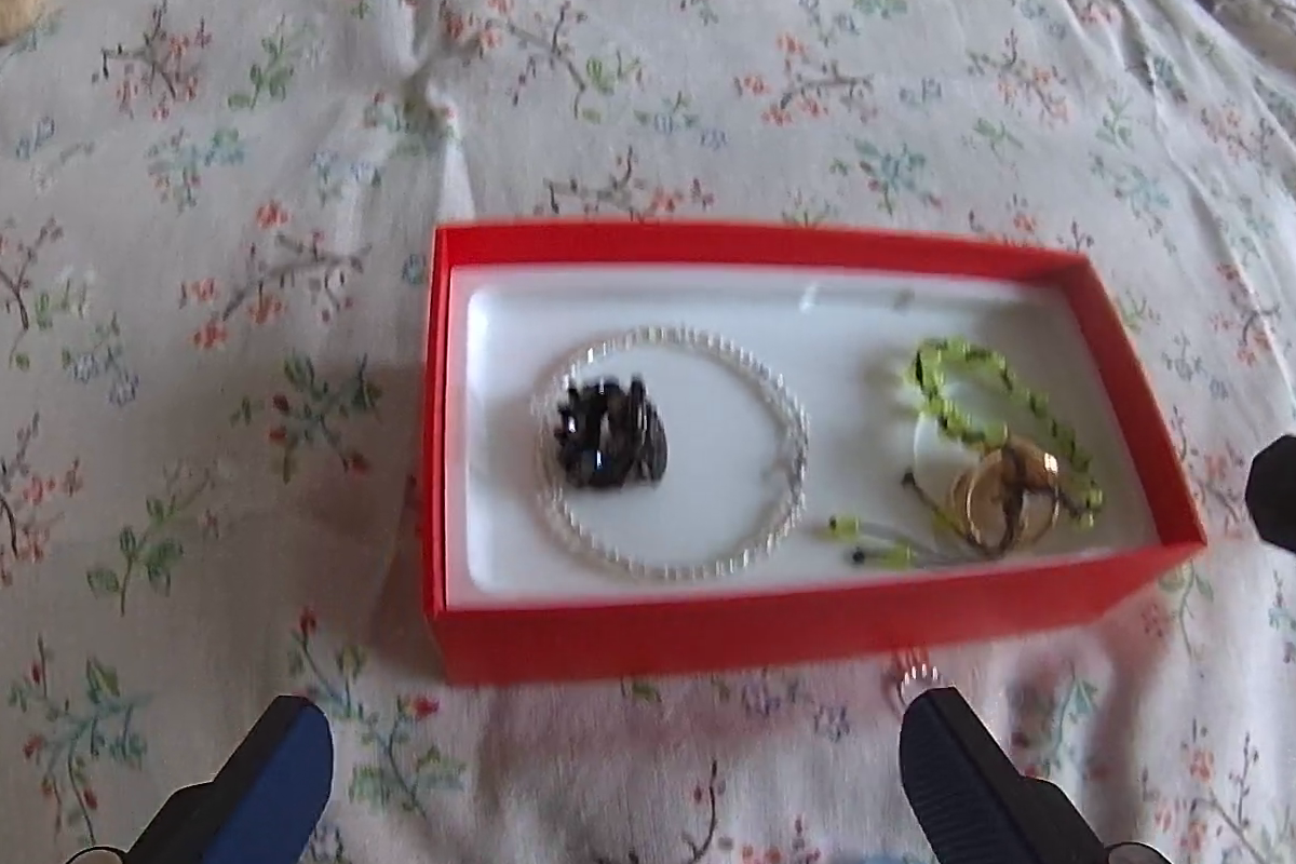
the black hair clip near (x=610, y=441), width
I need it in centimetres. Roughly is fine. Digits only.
2
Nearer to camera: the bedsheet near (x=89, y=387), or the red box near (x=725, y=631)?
red box
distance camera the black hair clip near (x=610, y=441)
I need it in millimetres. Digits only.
166
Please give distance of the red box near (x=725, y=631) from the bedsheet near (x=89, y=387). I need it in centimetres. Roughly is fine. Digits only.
20
